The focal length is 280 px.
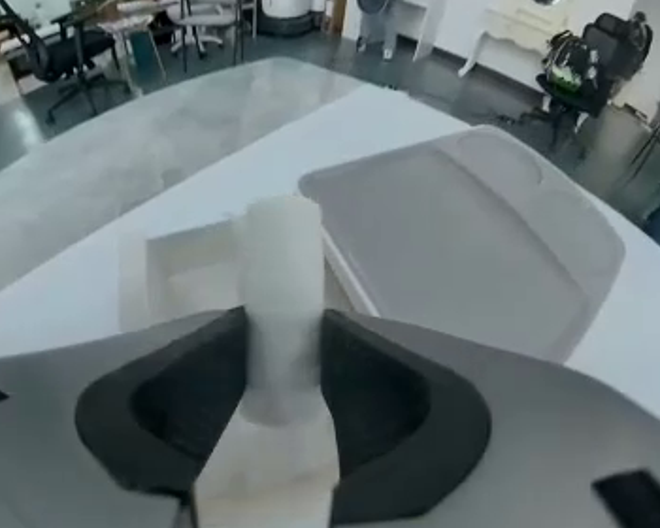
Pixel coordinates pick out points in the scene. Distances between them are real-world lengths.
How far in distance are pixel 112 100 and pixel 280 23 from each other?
6.194 ft

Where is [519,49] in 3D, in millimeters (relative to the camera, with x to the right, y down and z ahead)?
(2023, -1960, 2093)

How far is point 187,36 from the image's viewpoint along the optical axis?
192.1cm

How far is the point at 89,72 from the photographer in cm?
132.3

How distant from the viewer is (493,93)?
85.99 inches

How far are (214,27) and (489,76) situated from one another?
2769 millimetres

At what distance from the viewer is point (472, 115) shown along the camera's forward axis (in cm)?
188.9

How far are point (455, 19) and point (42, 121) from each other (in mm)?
3908

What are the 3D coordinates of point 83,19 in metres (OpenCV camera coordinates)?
(-1.395, -1.282, 0.837)

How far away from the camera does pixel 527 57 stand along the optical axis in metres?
2.12

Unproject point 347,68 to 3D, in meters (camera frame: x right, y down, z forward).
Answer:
(0.201, -1.650, 2.067)

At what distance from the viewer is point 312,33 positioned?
8.219 ft

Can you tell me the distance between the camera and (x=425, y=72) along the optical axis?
7.298 ft

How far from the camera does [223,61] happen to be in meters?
1.86

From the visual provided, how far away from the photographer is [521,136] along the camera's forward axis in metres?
1.85
